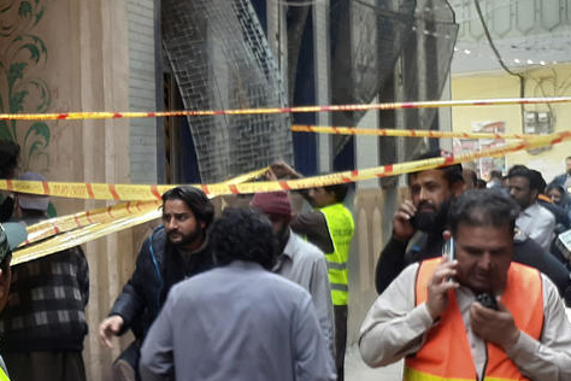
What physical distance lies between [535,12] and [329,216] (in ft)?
72.7

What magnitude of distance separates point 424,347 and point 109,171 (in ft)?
13.9

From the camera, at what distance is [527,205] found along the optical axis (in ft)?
24.2

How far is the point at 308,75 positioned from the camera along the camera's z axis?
10776 mm

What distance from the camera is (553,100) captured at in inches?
186

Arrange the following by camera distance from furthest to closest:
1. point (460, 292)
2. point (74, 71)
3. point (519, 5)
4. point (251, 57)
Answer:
point (519, 5)
point (251, 57)
point (74, 71)
point (460, 292)

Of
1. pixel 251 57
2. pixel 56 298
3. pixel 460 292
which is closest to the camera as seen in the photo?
pixel 460 292

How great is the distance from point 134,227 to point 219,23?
2109 millimetres

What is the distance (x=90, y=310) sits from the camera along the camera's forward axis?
6726mm

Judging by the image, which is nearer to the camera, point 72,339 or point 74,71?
point 72,339

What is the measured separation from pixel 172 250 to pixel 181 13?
3896 mm

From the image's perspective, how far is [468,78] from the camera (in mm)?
29344

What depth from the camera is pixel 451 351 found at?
9.29 feet

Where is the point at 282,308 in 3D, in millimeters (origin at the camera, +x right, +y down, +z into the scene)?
(-11, 429, 3214)

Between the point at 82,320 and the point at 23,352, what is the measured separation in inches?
13.2

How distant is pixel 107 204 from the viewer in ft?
23.1

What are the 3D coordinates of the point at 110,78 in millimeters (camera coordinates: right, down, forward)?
(-1331, -846, 6675)

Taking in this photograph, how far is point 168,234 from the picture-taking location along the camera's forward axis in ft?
14.4

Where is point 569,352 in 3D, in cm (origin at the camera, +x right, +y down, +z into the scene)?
(90, 52, 283)

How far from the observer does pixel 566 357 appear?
2798mm

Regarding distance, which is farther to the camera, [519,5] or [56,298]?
[519,5]

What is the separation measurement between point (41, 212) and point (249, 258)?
7.27ft

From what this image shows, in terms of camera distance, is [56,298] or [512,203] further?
[56,298]
